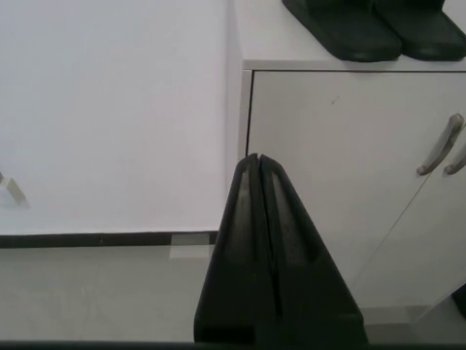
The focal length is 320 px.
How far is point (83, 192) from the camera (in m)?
0.75
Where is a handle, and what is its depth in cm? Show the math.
Position in the image: (442, 149)
Opposite edges: (424, 174), (461, 116)
Size in the image = √((461 − 424)² + (174 − 116)²) = 69 px
True size ≈ 7.7 cm
Depth = focal length × true size ÷ size in the image = 320 × 7.7 ÷ 69 = 35.7 cm
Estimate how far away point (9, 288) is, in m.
0.82
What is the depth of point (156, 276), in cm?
86.7
